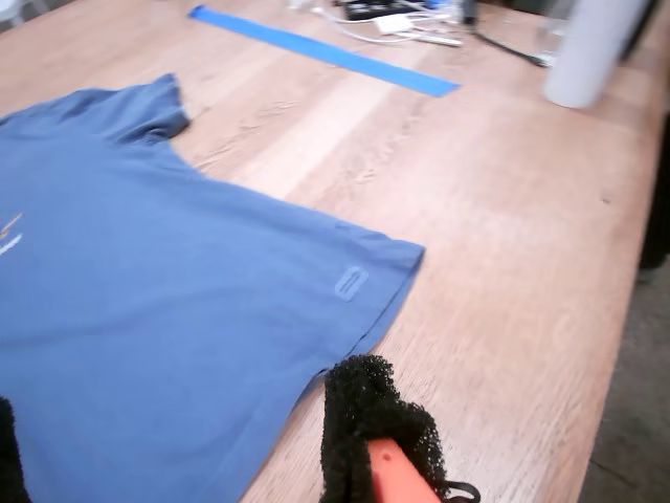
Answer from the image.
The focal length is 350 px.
Distance between the spot at (142, 60) and the spot at (26, 91) please
(in inches)

The vector from the spot at (142, 60) to the spot at (26, 91) has a length of 6.4 in.

which one closer to camera, the spot at (32, 45) or the spot at (138, 140)?

Between the spot at (32, 45) and the spot at (138, 140), the one more in the foreground is the spot at (138, 140).

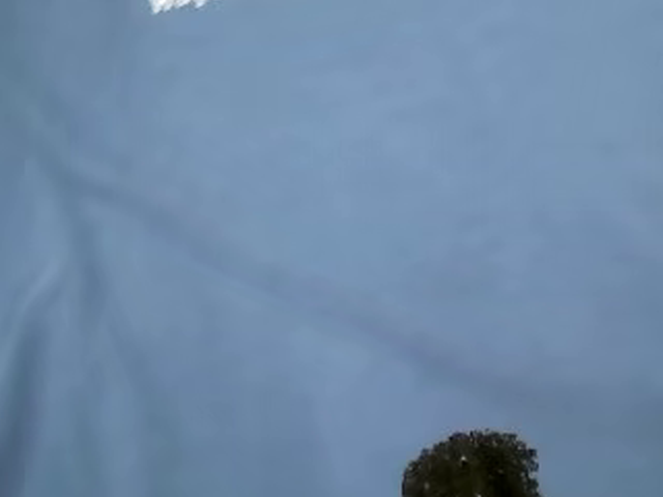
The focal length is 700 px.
Distance between the spot at (574, 54) and the spot at (545, 247) please
(in inches)

The vector from the spot at (574, 54) to the spot at (545, 247) has a length of 3.1 in.

which one closer to camera, the spot at (216, 299) or the spot at (210, 17)?

Between the spot at (216, 299) and the spot at (210, 17), the one more in the foreground is the spot at (216, 299).

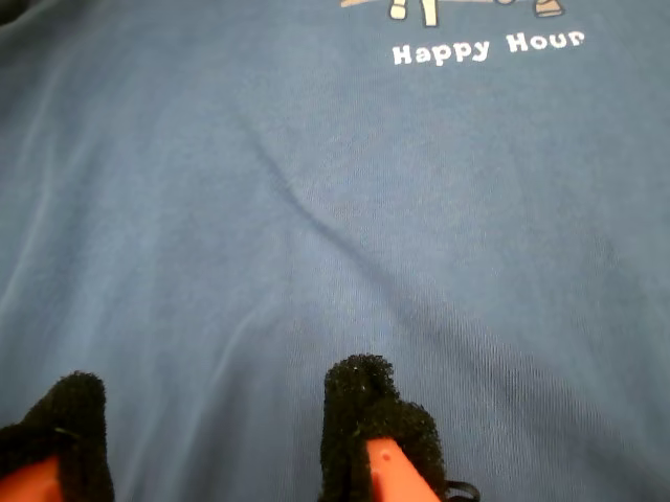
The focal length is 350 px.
Distance between the spot at (378, 81) and the spot at (592, 437) please
(in inches)

The vector from the spot at (378, 81) to the spot at (592, 437) has a length of 6.7 in.

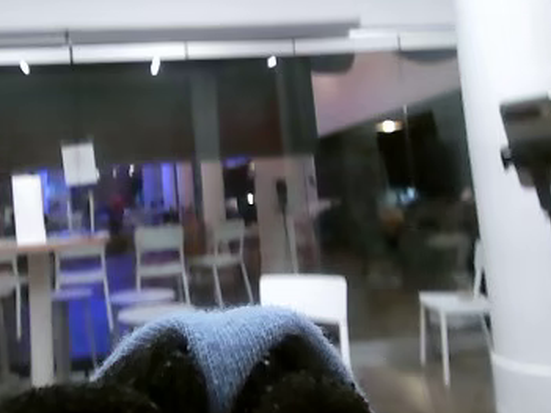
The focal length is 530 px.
Distance between the spot at (101, 10) and the spot at (145, 107) please
(in inches)

The vector from the spot at (101, 10) to the spot at (145, 107) has a length of 28.2 in.

